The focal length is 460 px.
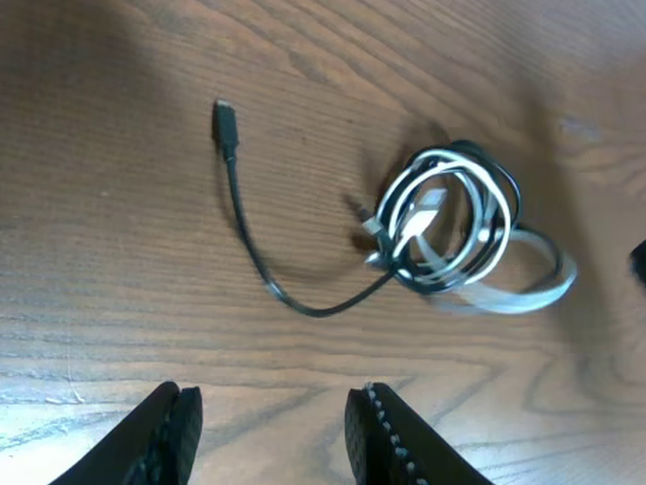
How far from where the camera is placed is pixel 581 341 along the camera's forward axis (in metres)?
0.49

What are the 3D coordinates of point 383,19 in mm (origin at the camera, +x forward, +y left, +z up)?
(309, -39, 147)

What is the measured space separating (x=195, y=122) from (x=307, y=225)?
8.6 centimetres

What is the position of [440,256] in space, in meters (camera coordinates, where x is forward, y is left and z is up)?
(0.345, -0.084, -0.010)

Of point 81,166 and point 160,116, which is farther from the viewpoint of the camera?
point 160,116

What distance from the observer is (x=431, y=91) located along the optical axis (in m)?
0.34

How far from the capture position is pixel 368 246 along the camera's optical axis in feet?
0.99

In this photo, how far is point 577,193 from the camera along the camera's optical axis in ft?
1.58

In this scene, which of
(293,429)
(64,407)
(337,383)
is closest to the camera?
(64,407)

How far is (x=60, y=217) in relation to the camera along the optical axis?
18.6 centimetres

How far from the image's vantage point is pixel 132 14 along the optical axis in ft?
0.67

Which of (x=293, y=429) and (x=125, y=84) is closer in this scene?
(x=125, y=84)

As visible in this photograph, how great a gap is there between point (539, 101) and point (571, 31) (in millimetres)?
100

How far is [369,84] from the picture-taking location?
0.987 feet

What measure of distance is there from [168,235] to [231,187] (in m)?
0.04

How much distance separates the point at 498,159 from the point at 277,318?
0.799ft

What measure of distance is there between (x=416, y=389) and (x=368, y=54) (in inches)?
9.06

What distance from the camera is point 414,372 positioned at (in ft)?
1.08

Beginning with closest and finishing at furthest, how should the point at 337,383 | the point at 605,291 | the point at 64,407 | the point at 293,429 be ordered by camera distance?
1. the point at 64,407
2. the point at 293,429
3. the point at 337,383
4. the point at 605,291

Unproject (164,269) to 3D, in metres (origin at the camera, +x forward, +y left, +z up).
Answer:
(0.215, 0.077, -0.013)

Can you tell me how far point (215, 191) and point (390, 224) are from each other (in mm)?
120

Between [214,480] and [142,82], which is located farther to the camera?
[214,480]

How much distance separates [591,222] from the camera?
19.74 inches
